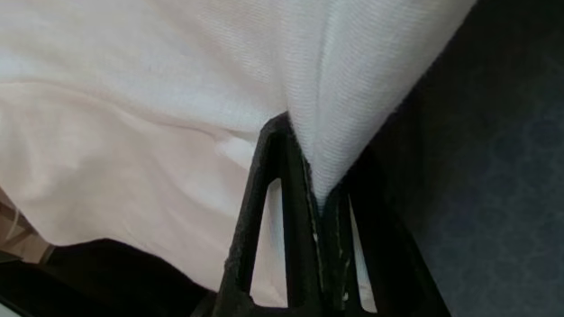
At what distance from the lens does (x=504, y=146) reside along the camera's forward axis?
12.5 centimetres

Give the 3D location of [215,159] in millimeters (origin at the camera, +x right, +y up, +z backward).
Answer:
(-19, 0, -161)

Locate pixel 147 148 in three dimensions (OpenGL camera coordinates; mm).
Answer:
(-41, 3, -176)

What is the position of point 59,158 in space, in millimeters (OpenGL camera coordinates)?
(-80, 0, -205)

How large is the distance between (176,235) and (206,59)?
0.245 feet

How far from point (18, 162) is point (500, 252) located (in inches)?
6.72

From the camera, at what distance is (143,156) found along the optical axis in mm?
179

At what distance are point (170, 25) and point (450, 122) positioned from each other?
7.2cm

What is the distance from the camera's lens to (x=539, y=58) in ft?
0.366

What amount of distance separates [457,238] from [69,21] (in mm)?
124

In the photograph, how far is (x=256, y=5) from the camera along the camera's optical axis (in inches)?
4.81

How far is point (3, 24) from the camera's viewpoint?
0.623 ft

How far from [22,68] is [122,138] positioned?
0.045 metres

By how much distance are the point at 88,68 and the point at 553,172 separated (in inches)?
5.04

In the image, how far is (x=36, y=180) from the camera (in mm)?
217

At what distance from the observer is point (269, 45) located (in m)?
0.125

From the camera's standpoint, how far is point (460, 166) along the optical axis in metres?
0.132

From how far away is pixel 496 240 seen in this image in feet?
0.461
